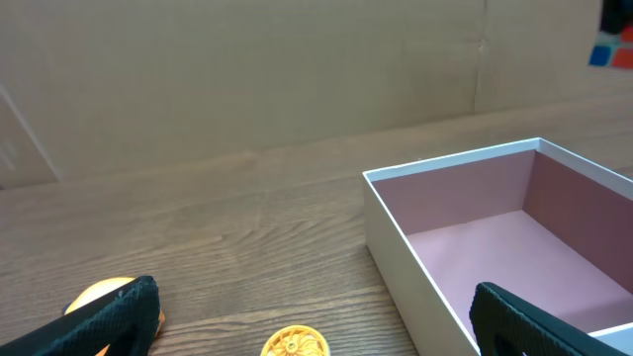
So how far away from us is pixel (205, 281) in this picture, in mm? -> approximately 335 mm
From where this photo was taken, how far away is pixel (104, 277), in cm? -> approximately 35.9 cm
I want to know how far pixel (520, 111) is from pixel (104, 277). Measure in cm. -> approximately 72.4 cm
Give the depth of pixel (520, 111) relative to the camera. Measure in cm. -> approximately 61.5 cm
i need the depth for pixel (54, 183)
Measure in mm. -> approximately 597 mm
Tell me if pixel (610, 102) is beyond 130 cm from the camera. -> no
